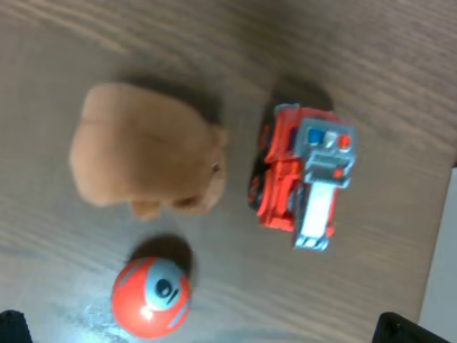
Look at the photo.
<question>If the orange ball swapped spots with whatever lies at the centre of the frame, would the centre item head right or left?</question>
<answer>left</answer>
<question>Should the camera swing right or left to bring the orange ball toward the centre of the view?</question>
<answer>left</answer>
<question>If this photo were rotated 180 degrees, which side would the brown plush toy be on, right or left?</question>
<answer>right</answer>
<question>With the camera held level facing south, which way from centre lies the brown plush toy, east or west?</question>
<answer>east</answer>
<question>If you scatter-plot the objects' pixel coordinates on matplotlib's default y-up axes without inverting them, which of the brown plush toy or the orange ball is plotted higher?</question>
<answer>the orange ball</answer>
